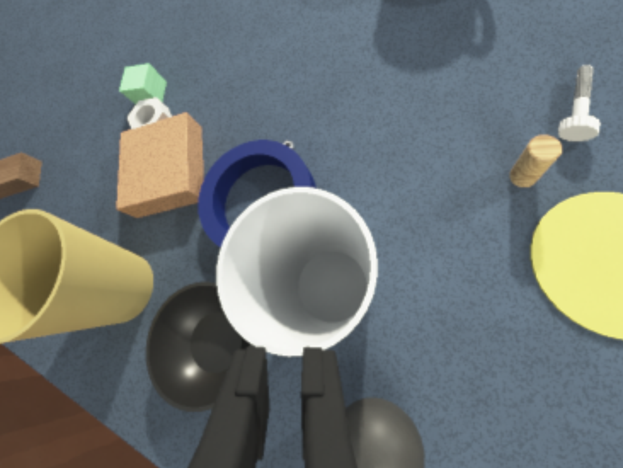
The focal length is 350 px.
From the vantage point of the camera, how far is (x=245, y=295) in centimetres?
21.3

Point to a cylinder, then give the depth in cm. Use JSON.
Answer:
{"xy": [535, 160], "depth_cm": 22.9}

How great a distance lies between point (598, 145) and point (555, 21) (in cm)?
12.2

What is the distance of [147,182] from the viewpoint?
324mm

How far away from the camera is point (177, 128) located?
33.1cm

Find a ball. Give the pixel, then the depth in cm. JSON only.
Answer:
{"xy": [385, 453], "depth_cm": 20.5}

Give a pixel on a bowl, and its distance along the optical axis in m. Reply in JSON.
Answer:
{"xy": [191, 348], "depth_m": 0.302}

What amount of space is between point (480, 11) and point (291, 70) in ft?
0.613

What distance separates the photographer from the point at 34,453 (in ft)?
2.340

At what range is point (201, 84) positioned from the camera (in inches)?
14.85

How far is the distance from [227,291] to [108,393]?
0.207m

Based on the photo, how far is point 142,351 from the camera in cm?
31.7

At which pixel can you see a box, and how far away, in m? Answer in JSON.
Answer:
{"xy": [160, 165], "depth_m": 0.325}

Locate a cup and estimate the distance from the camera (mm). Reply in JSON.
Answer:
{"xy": [297, 271], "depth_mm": 286}

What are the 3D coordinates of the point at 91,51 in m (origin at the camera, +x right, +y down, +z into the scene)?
(-0.294, -0.242, 0.440)

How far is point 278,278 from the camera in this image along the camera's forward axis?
0.848 ft

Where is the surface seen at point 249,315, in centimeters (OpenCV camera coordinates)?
(-3.6, 4.5, 20.2)

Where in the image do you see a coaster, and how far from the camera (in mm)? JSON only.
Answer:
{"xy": [620, 266], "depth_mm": 240}

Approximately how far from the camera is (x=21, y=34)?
0.490 meters
